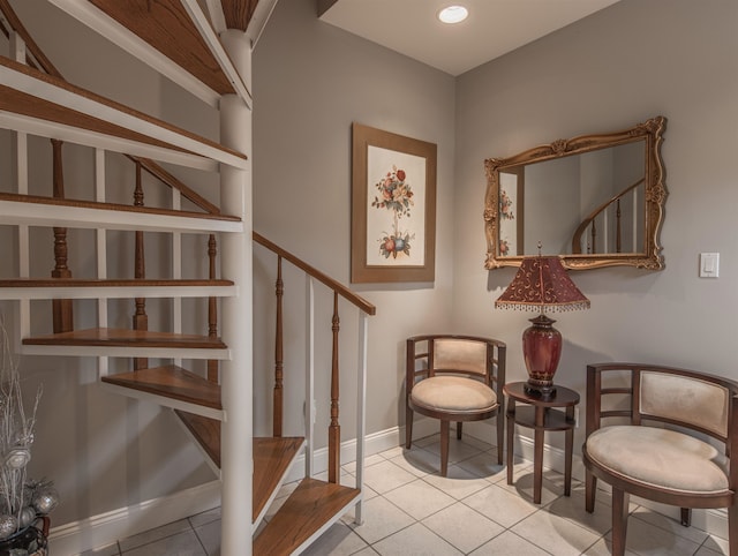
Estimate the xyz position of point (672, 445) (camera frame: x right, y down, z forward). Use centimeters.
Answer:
(127, 70, 170)

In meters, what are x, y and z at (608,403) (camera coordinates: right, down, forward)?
(1.30, 0.68, 2.21)

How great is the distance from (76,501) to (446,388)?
187 cm

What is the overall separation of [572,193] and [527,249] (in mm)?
430

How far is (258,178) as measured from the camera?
7.14ft

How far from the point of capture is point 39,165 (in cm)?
160

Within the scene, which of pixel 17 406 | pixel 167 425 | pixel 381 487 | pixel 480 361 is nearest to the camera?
pixel 17 406

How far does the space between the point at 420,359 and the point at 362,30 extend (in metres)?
2.15

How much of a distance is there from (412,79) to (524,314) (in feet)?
5.81

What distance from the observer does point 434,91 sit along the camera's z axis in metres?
2.94

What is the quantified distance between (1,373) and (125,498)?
2.48ft

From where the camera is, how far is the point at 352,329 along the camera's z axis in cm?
257

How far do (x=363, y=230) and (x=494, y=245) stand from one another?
907mm

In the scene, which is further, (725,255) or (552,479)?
(552,479)

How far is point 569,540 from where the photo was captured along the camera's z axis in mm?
1825

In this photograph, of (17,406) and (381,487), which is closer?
(17,406)

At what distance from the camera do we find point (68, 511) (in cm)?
170

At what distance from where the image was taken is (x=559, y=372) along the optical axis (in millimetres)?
2477

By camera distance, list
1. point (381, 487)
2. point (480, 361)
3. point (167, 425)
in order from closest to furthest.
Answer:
point (167, 425) → point (381, 487) → point (480, 361)

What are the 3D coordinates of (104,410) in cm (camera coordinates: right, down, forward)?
(-115, 57, 177)

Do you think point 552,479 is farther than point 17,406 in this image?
Yes

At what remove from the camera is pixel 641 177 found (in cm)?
209

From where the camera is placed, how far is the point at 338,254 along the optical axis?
2.51 m
